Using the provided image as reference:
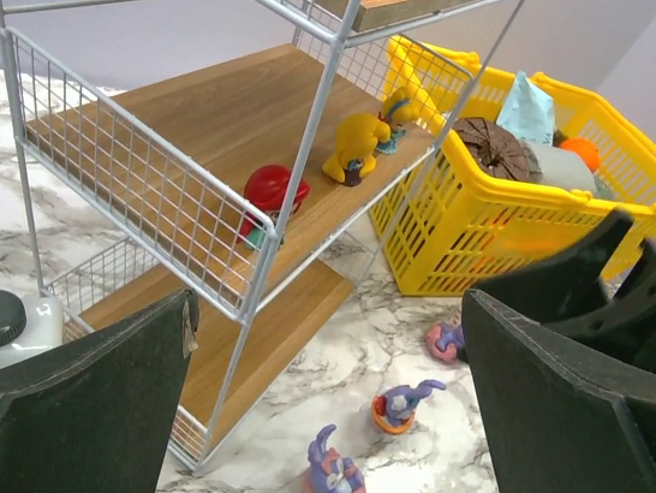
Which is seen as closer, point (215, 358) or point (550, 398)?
point (550, 398)

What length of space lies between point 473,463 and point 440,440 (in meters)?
0.045

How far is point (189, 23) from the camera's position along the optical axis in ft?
2.374

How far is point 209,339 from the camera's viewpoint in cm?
50.7

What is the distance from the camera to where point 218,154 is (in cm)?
34.3

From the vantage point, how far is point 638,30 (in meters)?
0.909

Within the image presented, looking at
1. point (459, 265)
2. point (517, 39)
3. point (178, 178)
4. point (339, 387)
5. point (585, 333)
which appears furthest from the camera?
point (517, 39)

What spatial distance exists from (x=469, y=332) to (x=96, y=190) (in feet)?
0.809

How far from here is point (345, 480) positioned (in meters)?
0.442

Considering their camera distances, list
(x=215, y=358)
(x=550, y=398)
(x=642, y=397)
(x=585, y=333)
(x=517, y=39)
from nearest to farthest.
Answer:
1. (x=642, y=397)
2. (x=550, y=398)
3. (x=585, y=333)
4. (x=215, y=358)
5. (x=517, y=39)

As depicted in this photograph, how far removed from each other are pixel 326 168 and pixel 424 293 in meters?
0.353

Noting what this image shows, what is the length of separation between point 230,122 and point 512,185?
29.0 centimetres

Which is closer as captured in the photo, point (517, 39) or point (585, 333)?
point (585, 333)

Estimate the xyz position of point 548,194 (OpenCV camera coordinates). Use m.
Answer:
(0.237, -0.056, 0.494)

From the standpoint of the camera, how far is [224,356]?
0.500 metres

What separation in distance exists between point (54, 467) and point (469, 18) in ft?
2.966

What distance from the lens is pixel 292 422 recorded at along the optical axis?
19.30 inches

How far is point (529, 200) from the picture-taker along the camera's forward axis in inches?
19.41

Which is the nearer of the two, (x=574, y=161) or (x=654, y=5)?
(x=574, y=161)

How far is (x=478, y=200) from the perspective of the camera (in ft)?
1.627

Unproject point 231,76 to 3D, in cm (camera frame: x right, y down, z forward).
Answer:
(-8.6, -15.2, 42.1)

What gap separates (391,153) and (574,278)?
18.4cm

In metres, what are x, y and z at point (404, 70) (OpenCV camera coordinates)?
(0.099, -0.228, 0.602)
